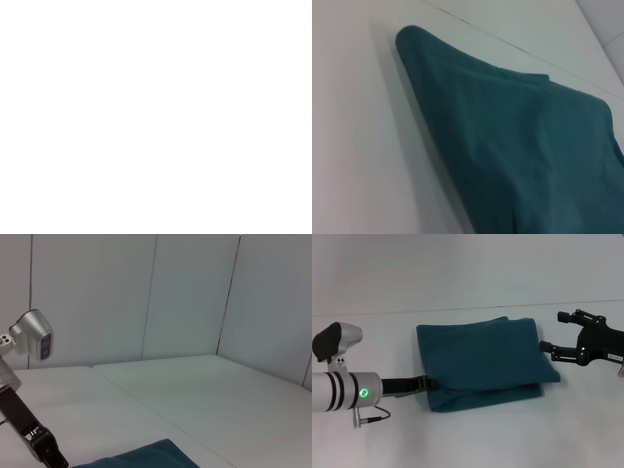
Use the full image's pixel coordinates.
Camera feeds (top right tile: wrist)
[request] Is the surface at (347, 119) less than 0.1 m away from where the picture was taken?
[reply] No.
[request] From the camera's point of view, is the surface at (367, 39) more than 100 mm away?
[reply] Yes.
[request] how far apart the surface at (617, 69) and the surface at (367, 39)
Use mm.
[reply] 772 mm.
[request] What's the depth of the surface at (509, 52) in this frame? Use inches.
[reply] 16 in.
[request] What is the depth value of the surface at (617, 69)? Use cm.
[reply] 82 cm.
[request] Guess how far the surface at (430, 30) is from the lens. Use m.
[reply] 0.30 m.
